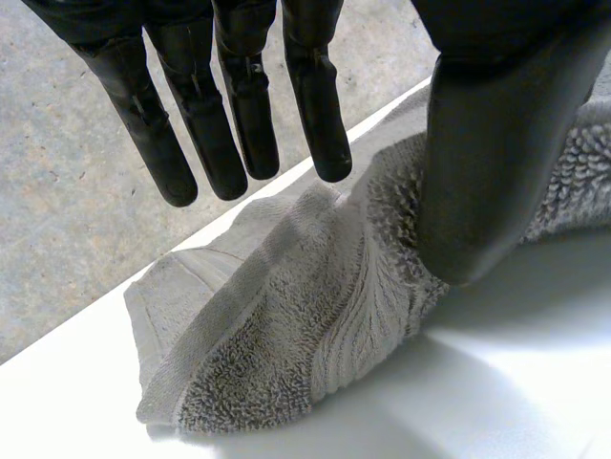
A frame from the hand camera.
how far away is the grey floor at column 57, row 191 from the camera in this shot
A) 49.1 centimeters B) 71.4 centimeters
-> A
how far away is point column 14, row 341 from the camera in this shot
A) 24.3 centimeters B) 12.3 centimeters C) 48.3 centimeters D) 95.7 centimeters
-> C
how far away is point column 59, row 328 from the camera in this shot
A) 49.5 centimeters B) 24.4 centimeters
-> A
